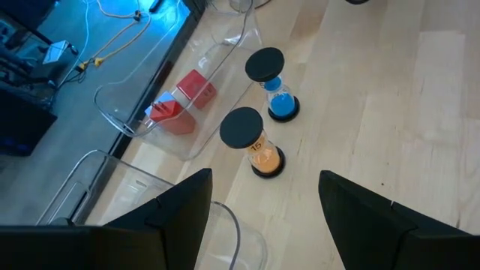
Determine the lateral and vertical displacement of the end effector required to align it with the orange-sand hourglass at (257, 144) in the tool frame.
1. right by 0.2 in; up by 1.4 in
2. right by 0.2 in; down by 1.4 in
2.
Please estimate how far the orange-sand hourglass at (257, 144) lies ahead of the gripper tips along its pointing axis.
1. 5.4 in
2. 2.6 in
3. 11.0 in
1.
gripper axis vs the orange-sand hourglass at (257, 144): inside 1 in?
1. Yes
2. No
2.
